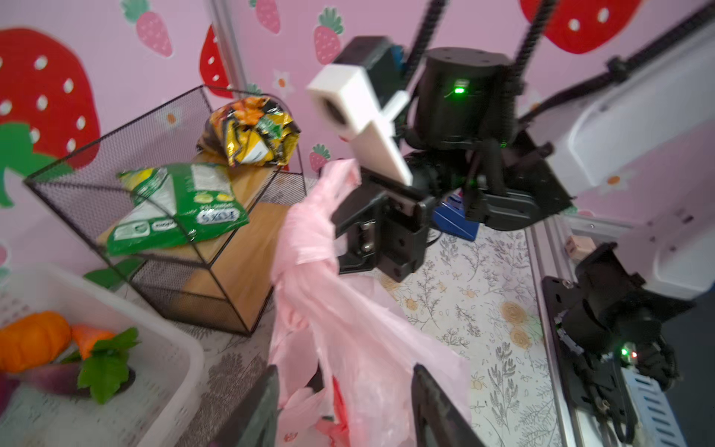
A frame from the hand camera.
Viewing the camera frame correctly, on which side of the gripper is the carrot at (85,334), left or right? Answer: left
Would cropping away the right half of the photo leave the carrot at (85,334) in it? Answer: yes
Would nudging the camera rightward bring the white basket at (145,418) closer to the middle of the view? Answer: no
